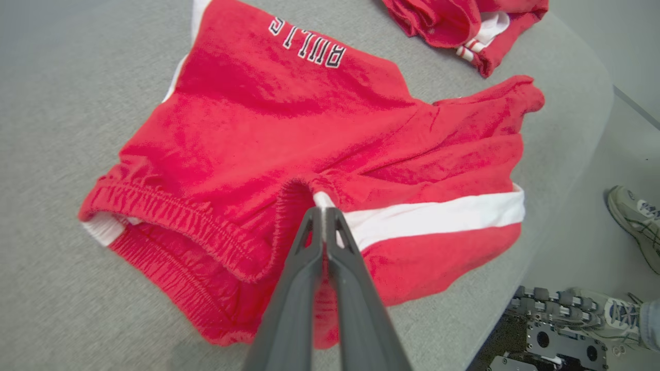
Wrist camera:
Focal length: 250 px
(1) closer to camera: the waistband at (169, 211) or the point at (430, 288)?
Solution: The waistband at (169, 211).
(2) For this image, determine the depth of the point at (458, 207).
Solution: 18.0 cm.
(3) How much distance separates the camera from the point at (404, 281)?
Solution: 16.0 cm.
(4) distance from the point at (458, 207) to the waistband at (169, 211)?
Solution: 18.8 cm.
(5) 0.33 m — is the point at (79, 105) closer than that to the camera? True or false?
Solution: True.
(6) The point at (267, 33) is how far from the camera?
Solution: 18.1 cm.
